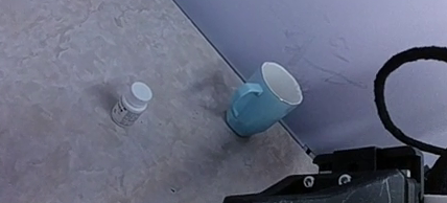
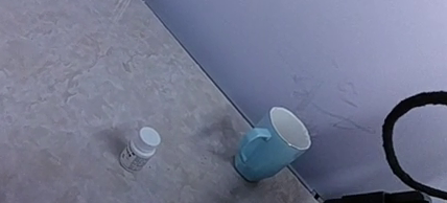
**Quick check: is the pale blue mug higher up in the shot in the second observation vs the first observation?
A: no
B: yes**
A: no

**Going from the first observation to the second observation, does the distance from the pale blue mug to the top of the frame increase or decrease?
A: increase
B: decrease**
A: increase

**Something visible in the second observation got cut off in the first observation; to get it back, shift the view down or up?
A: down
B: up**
B: up

